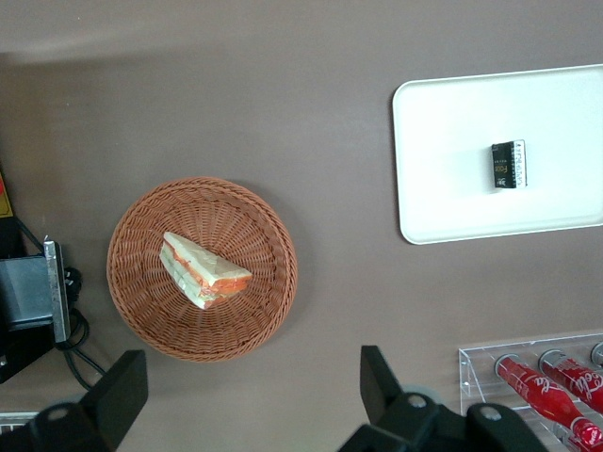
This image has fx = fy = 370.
Which one's further back, the sandwich seen at <200, 271> or the round reddish-brown wicker basket seen at <142, 312>? Format: JSON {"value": "round reddish-brown wicker basket"}
What is the distance between the camera and the small black packet seen at <509, 165> in inches? Format: JSON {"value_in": 22.3}
Estimate depth: the cream rectangular tray seen at <443, 188>. (in inches) Format: JSON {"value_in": 24.1}
How far back from the lens is the spot at <94, 139> in inches? Format: JSON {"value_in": 22.9}
